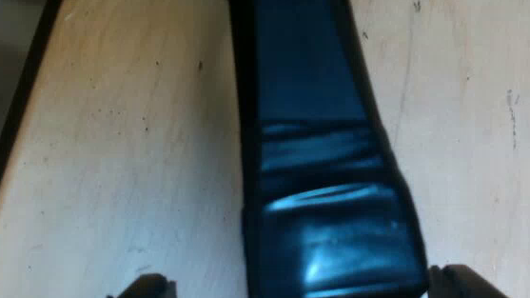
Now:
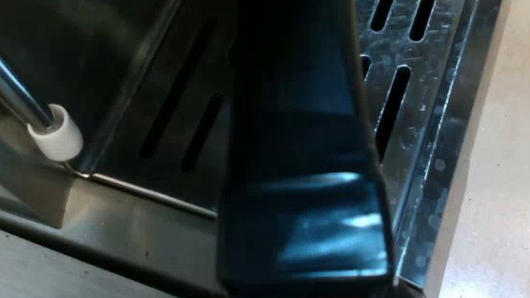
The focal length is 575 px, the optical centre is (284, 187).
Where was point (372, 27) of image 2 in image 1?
out of view
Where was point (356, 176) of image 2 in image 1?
moved
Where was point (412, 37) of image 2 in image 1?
out of view
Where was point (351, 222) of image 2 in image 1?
moved
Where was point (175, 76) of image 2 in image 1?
out of view
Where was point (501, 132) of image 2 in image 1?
[35, 230]
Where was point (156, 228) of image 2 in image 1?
out of view
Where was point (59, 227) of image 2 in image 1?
out of view
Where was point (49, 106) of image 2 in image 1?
out of view
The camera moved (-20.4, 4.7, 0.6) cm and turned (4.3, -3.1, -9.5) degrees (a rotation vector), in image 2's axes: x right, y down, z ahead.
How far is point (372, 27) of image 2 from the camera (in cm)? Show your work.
In image 1: out of view, so can't triangulate
Depth by eye ≈ 22.8 cm
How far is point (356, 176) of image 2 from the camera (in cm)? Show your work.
In image 1: it moved, so can't triangulate
Depth by eye ≈ 8.6 cm
